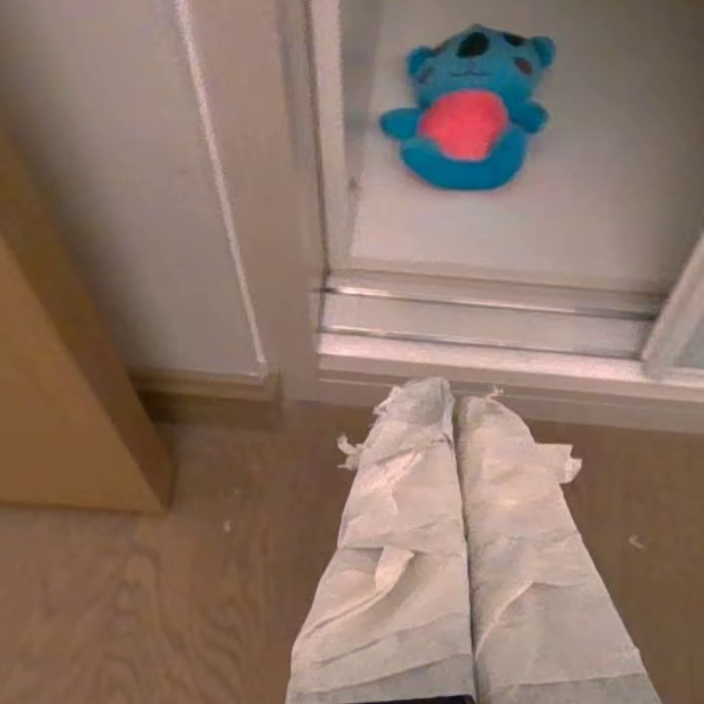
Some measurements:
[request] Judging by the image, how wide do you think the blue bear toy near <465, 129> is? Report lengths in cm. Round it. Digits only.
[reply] 12
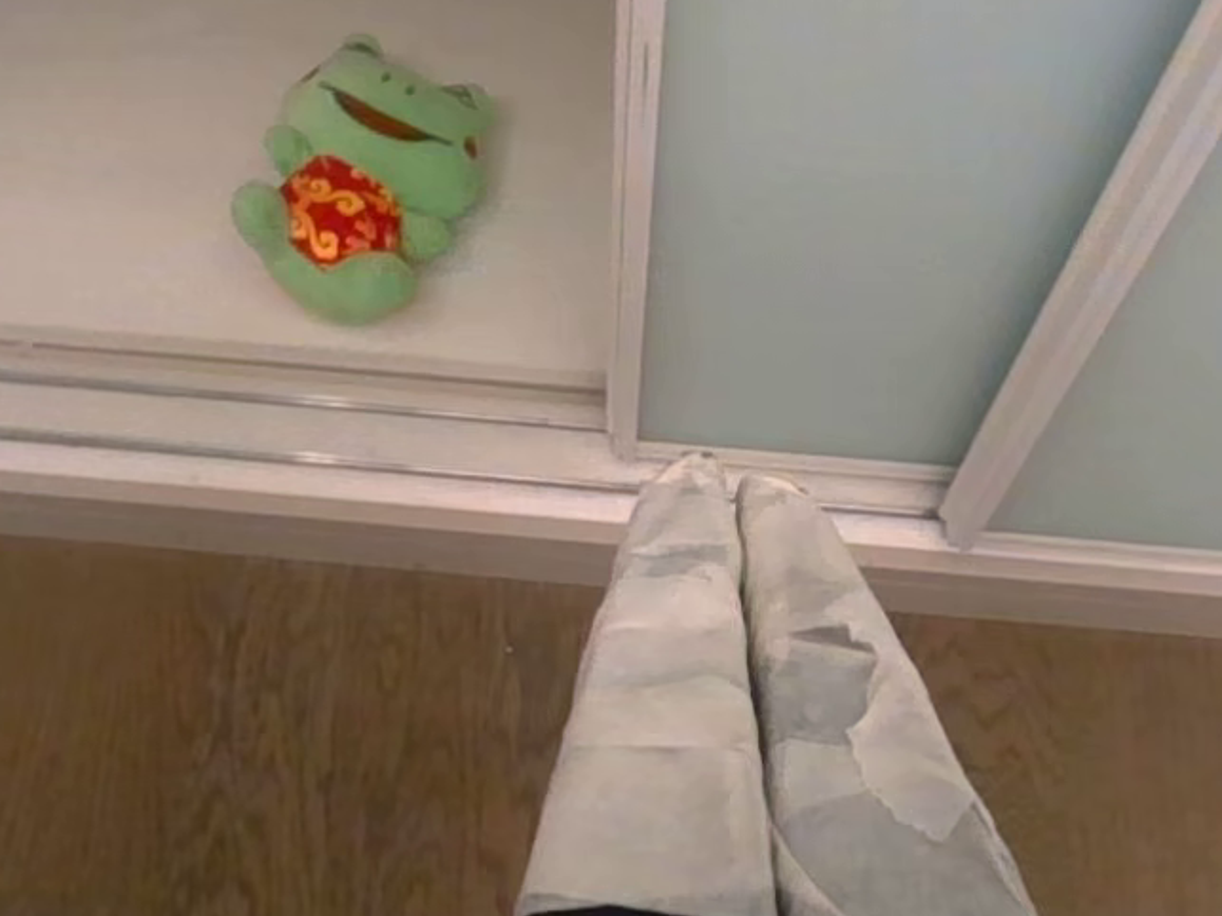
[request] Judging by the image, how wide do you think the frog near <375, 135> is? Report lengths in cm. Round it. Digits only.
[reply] 13
